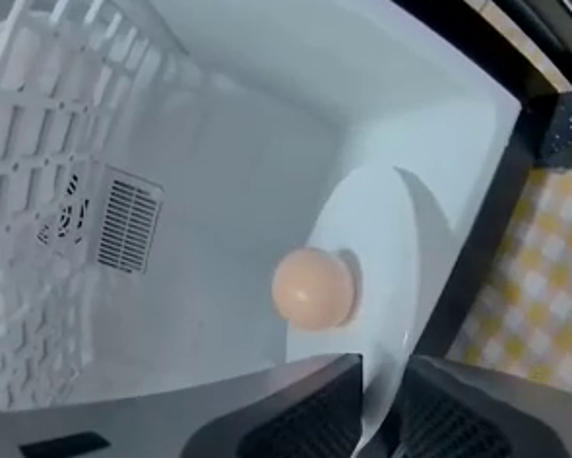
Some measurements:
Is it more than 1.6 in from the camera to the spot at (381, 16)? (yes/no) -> yes
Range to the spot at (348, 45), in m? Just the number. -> 0.106
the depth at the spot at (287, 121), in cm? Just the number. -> 27.5
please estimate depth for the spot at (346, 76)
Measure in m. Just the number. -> 0.140
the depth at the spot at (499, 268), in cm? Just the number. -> 12.9
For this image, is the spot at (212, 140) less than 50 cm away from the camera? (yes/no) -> yes
